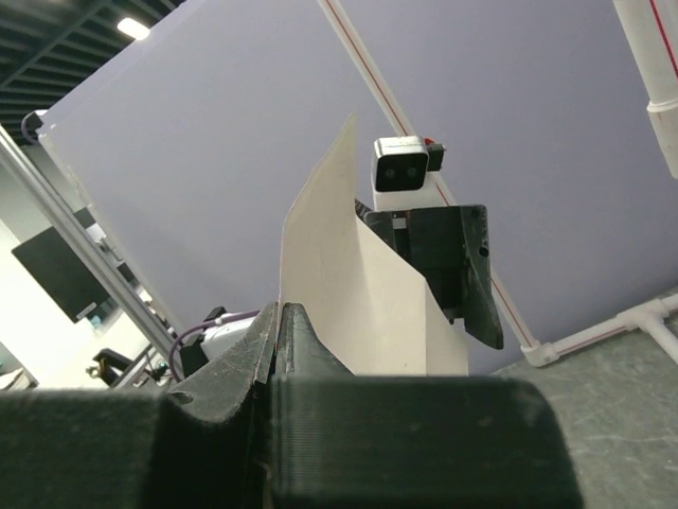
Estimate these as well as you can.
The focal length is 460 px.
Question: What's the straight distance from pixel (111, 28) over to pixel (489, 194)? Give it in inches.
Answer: 153 inches

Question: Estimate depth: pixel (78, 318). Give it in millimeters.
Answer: 992 millimeters

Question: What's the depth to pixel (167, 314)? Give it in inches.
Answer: 38 inches

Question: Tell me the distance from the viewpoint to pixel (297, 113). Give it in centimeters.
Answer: 82 centimeters

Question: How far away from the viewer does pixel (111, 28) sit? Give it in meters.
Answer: 3.58 meters

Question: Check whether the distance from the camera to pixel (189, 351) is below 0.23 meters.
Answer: Nope

